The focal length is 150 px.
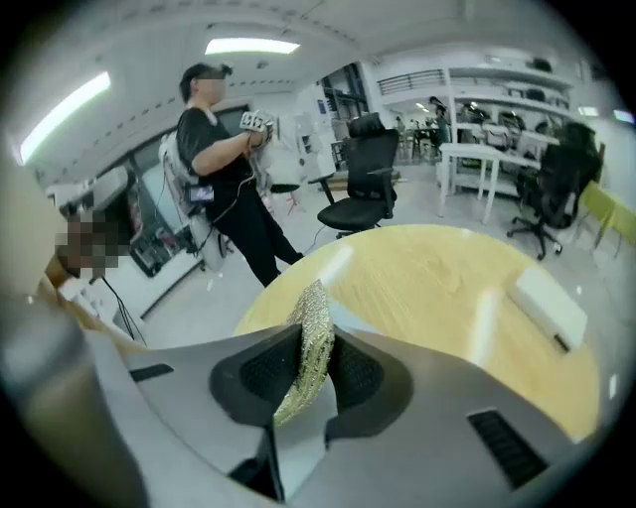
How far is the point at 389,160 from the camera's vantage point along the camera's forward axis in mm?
1004

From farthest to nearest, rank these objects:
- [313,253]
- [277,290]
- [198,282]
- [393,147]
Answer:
[198,282]
[393,147]
[313,253]
[277,290]

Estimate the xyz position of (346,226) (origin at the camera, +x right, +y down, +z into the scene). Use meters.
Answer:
(0.218, -0.167, 1.043)

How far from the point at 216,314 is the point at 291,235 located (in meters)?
1.45

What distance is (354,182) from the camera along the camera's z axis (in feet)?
4.38

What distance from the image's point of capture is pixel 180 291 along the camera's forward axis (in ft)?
6.47

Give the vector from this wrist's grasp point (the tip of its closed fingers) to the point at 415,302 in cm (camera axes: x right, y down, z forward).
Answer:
(16.0, 2.7, 9.0)

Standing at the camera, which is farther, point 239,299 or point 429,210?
point 429,210

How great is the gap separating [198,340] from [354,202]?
2044 millimetres

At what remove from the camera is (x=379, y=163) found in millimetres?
1081

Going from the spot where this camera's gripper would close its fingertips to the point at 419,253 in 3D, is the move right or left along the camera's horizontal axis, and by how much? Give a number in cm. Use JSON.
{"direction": "right", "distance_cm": 21.4}

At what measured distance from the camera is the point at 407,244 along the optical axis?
0.958 feet

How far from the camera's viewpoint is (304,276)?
0.32m

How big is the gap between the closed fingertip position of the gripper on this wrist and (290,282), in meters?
0.22

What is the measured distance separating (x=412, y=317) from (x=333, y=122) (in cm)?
573.1

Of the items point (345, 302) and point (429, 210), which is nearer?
point (345, 302)

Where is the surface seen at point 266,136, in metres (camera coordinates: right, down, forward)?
(-0.240, -0.559, 0.608)

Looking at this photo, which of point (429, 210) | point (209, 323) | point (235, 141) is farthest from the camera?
point (429, 210)

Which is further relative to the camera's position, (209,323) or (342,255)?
(209,323)

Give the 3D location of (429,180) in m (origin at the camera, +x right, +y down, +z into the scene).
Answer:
(2.342, -1.442, 2.456)

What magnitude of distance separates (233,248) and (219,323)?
5.193 ft

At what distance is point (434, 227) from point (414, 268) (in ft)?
0.49

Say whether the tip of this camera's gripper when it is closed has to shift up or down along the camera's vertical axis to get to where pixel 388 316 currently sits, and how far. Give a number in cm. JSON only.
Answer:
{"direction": "down", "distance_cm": 4.5}

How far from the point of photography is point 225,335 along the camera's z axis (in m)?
1.13

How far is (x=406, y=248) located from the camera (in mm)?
284

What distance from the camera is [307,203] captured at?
320.1cm

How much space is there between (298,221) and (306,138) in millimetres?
2485
